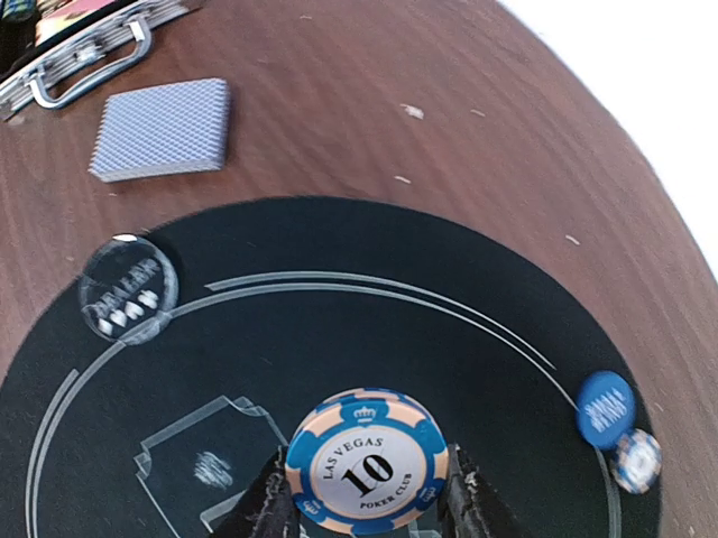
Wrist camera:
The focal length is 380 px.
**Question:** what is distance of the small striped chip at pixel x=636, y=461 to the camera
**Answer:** About 18.3 cm.

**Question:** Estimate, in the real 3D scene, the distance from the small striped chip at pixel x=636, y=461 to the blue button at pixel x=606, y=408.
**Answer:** Close to 4.8 cm.

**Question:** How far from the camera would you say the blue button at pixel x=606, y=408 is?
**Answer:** That's 19.7 cm.

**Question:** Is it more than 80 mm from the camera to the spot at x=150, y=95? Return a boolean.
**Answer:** true

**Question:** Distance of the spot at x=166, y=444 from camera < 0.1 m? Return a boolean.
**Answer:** false

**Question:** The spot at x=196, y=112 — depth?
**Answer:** Its depth is about 20.6 cm.

